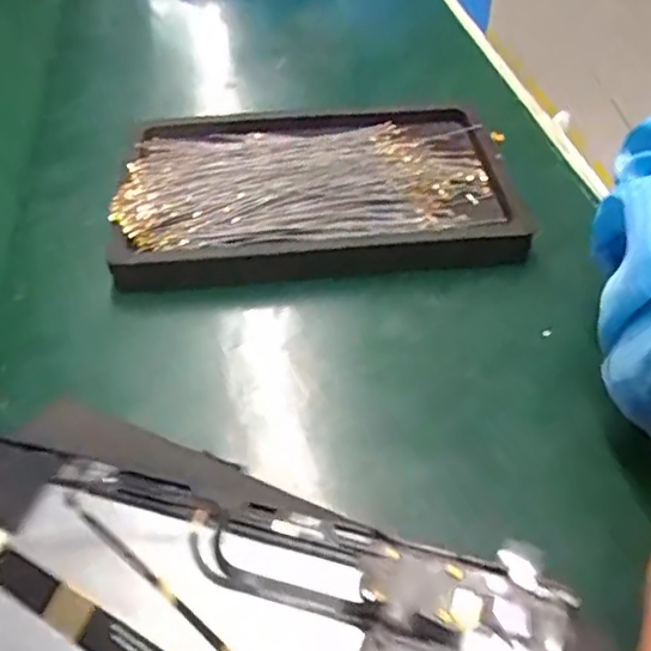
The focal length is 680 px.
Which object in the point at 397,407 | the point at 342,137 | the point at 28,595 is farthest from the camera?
the point at 342,137

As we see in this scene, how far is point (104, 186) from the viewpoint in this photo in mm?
460

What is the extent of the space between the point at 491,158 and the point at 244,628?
13.39 inches

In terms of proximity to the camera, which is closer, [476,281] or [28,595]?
[28,595]

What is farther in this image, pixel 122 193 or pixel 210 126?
pixel 210 126

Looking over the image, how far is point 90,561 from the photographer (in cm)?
24.4

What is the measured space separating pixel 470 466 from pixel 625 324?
3.56 inches

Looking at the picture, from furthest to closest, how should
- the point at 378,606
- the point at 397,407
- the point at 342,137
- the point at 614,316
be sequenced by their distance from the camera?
1. the point at 342,137
2. the point at 397,407
3. the point at 614,316
4. the point at 378,606

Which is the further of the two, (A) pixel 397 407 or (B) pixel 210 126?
(B) pixel 210 126

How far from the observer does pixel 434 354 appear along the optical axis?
35.6 cm

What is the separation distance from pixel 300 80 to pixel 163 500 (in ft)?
2.59

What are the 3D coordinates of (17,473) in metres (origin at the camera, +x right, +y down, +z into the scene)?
(-0.124, 0.060, 0.273)

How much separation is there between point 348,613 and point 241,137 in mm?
337

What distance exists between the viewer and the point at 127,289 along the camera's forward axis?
0.38 m

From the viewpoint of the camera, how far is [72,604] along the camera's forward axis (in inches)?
9.20

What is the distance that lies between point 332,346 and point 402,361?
0.04 m

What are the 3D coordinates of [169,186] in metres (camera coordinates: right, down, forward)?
(-0.095, -0.085, 0.414)

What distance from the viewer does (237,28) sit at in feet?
2.69

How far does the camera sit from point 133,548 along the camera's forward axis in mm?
246

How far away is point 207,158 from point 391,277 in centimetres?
15.0

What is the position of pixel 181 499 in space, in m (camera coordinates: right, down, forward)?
(-0.054, 0.065, 0.254)

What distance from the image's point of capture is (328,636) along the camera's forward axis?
0.21 meters

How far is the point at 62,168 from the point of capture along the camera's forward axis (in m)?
0.48
